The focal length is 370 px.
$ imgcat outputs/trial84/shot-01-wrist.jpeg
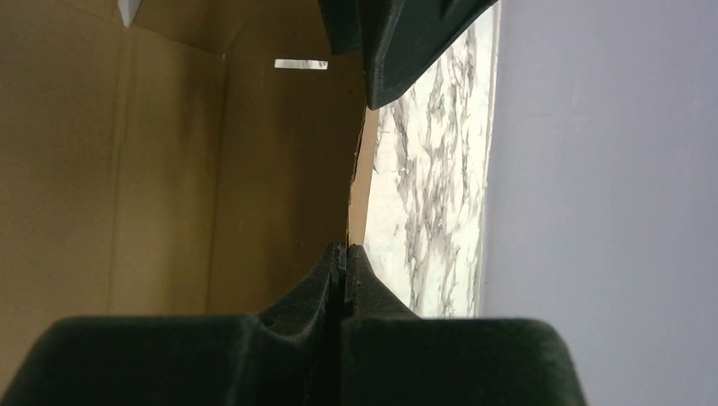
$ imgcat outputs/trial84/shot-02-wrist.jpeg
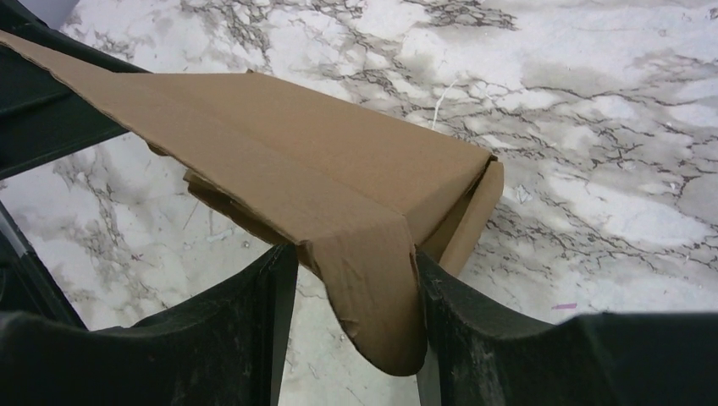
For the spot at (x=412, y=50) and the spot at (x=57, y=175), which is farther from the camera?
The spot at (x=57, y=175) sits farther back.
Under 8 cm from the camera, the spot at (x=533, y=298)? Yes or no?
no
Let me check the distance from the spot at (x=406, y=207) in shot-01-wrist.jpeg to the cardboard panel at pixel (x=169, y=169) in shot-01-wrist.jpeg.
I get 24.4 cm.
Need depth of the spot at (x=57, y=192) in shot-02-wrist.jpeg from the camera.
38.9 cm or so.
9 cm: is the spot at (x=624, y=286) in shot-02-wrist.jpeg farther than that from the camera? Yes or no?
yes
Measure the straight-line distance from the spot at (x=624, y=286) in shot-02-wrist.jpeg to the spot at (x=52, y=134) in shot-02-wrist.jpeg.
Estimated: 28.3 cm.
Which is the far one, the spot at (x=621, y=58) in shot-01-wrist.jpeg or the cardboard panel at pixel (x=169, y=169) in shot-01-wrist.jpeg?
The spot at (x=621, y=58) in shot-01-wrist.jpeg is further away.
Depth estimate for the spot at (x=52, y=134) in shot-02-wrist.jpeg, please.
It's about 16.2 cm away.
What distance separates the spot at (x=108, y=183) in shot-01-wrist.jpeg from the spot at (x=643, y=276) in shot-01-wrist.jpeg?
That's roughly 59.3 cm.
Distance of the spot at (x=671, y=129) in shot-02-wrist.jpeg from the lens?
I'd estimate 19.6 cm.
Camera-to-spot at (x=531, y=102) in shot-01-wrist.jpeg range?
The camera is 53.5 cm from the spot at (x=531, y=102) in shot-01-wrist.jpeg.
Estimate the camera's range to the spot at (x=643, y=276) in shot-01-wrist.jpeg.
48.4 cm.
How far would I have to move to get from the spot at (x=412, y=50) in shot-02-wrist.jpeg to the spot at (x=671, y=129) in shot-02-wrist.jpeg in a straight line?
The distance is about 16.7 cm.
